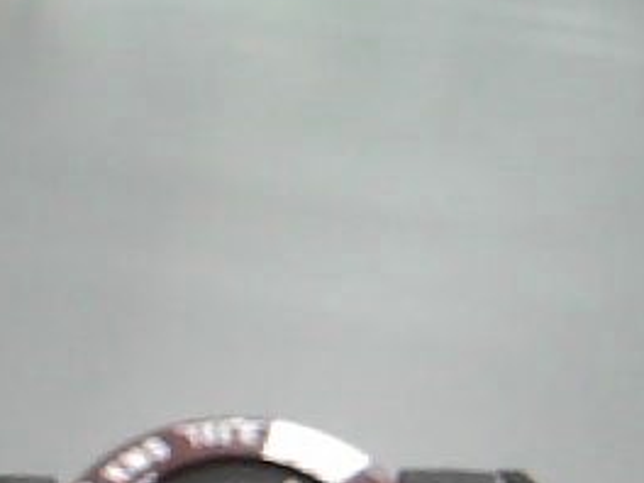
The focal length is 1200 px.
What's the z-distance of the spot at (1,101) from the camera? 220.8 centimetres
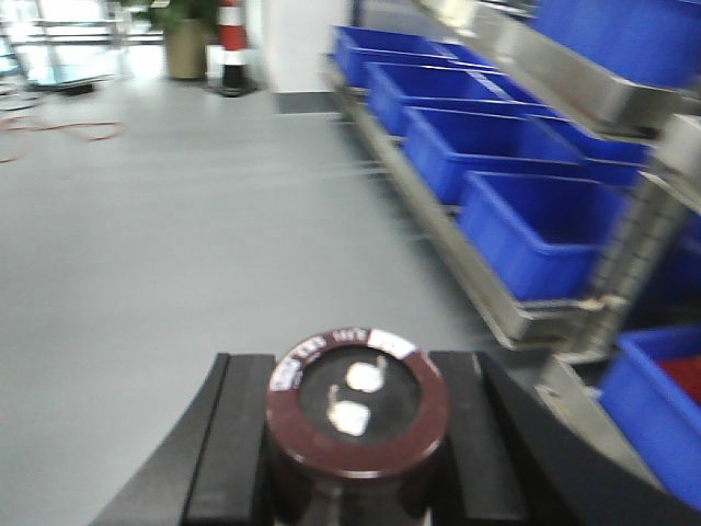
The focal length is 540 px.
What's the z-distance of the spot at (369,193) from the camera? 253.8 centimetres
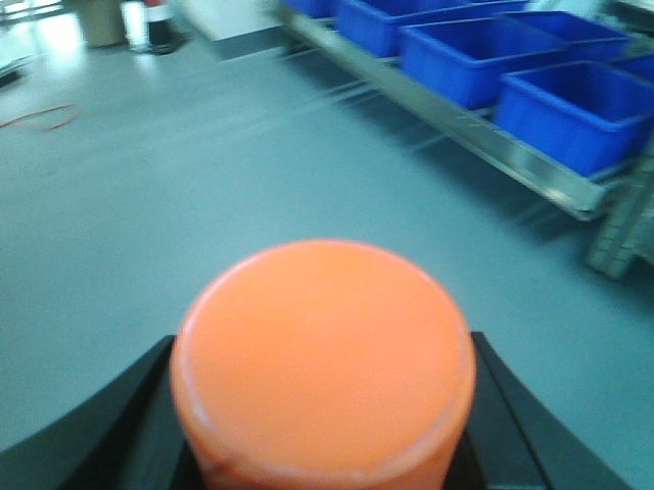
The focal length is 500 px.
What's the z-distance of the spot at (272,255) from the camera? 10.2 centimetres
